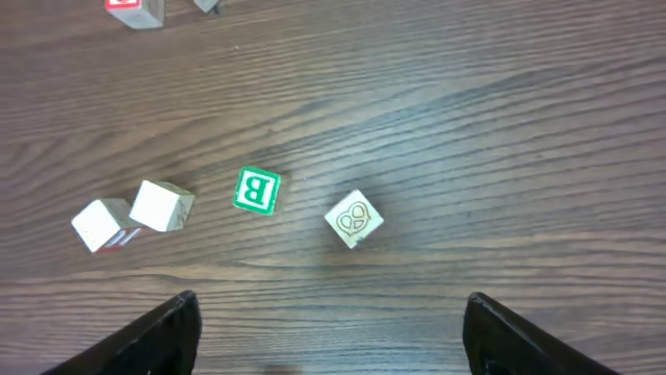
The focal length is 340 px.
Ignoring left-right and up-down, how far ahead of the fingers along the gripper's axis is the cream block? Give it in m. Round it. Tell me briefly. 0.13 meters forward.
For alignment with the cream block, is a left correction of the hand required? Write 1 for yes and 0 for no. 0
